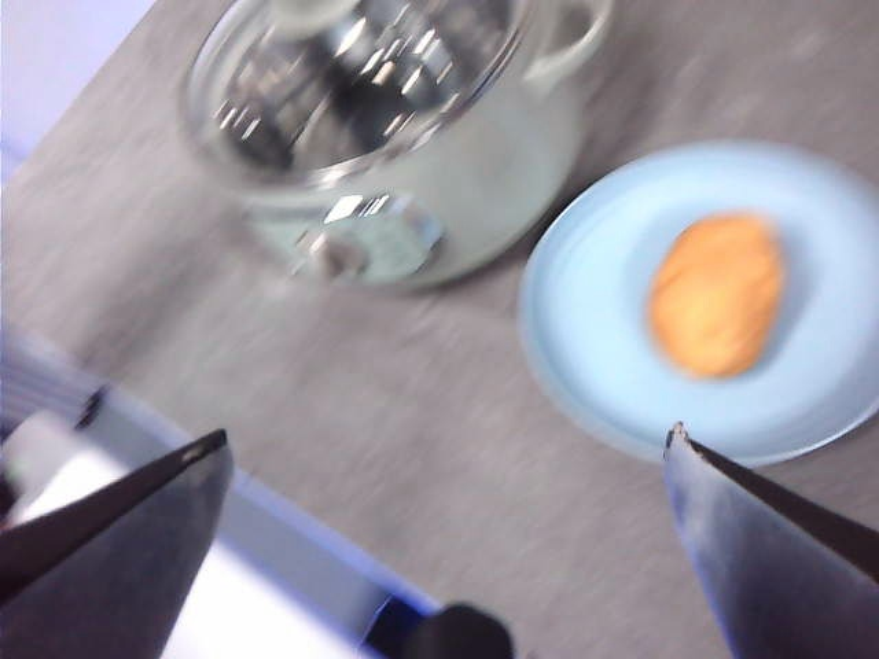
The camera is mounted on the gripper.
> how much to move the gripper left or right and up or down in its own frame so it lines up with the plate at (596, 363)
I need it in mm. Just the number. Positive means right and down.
+87, +79
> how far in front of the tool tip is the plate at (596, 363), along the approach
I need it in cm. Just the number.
21.8
